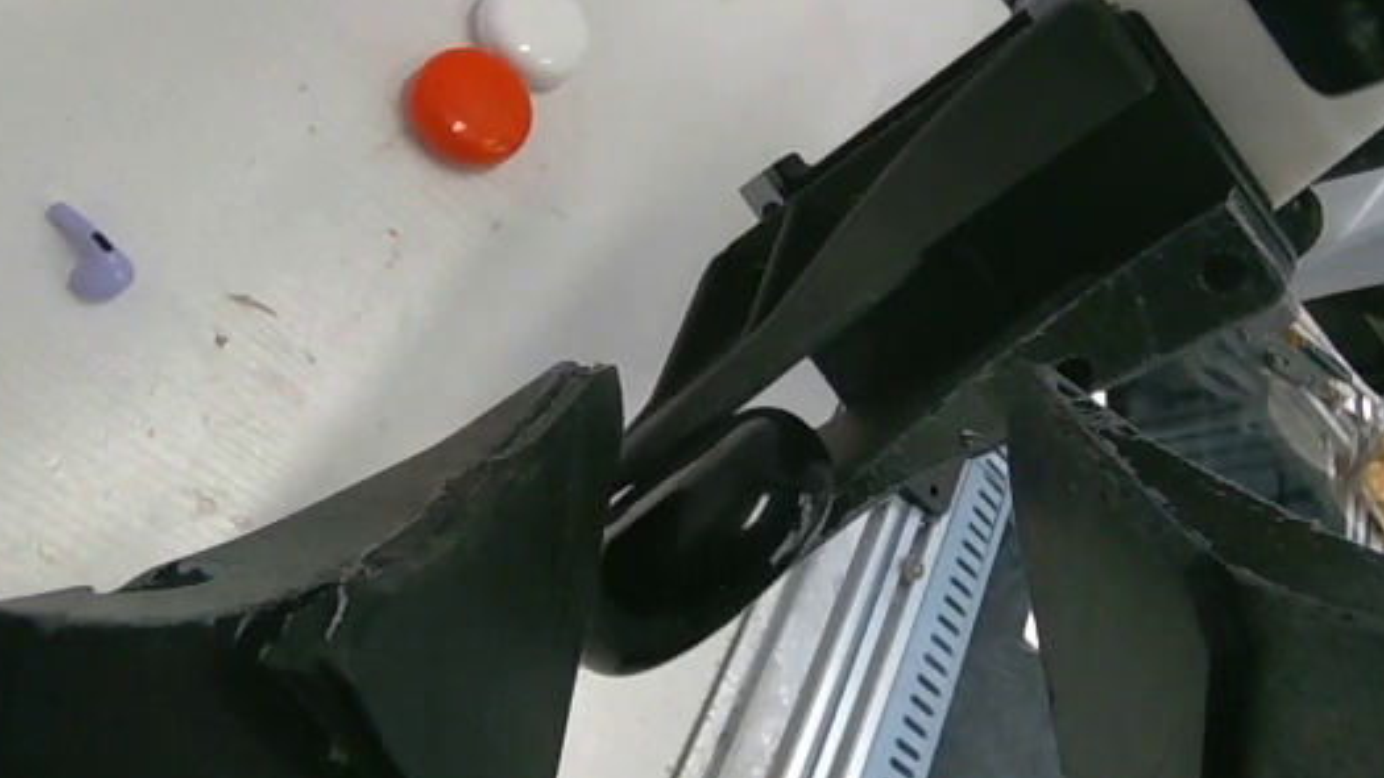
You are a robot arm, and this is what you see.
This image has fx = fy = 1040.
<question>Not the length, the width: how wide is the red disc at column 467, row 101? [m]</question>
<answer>0.048 m</answer>
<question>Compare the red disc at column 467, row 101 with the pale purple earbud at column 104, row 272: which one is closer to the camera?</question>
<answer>the pale purple earbud</answer>
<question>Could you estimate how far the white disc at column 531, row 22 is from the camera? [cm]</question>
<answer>43.7 cm</answer>
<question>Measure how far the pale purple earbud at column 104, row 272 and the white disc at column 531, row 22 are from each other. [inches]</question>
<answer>7.4 in</answer>
